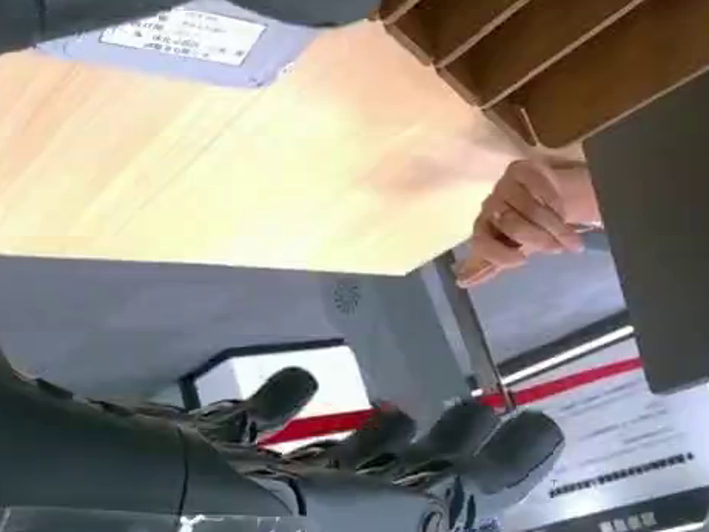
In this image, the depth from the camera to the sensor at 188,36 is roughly 31 centimeters.
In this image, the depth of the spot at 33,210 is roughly 44 centimeters.
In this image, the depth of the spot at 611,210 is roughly 33 centimeters.
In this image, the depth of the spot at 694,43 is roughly 22 centimeters.
